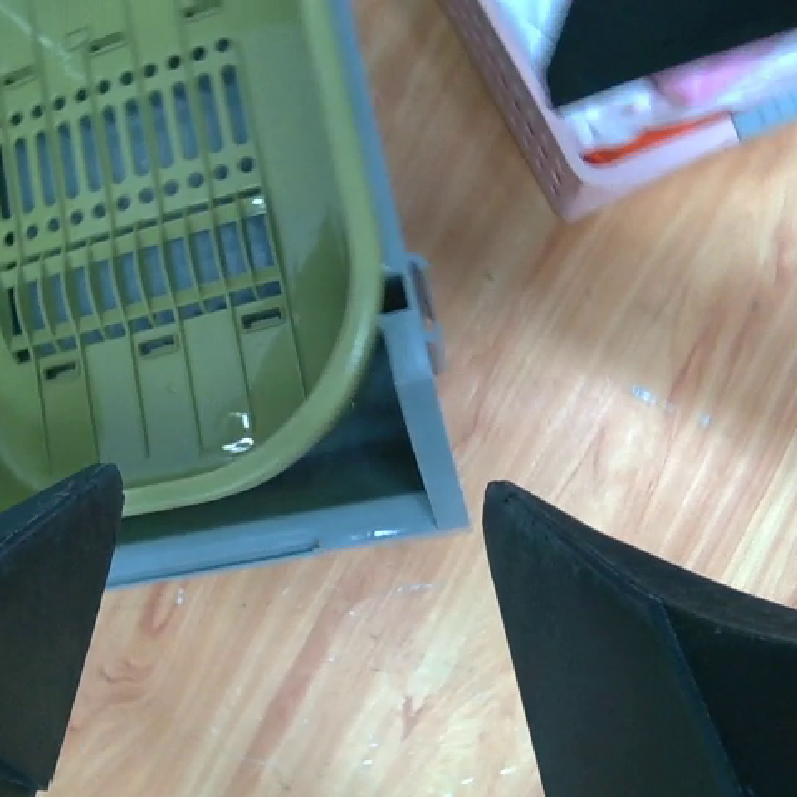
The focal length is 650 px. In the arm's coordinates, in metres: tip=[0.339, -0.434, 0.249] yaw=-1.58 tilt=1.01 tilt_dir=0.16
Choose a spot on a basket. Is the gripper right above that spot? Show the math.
Basket: at (72, 236)
Spot straight below the gripper: (385, 485)
Gap right in the image ~ -0.195 m
Gap up in the image ~ 0.143 m
Image right, in the arm's axes = (cos(yaw), sin(yaw)) = (cos(-1.58), sin(-1.58)) = (-0.009, -1.000)
Image up, in the arm's axes = (-sin(yaw), cos(yaw)) = (1.000, -0.009)
Move = gap right * image right + gap up * image up = -0.195 * (-0.009, -1.000) + 0.143 * (1.000, -0.009) = (0.145, 0.194) m
Goal = tip + move = (0.339, -0.434) + (0.145, 0.194) = (0.484, -0.240) m
Distance to move = sqrt(0.145**2 + 0.194**2) = 0.242 m
Lined up (within 0.02 m)? 0.242 >= 0.02, so no
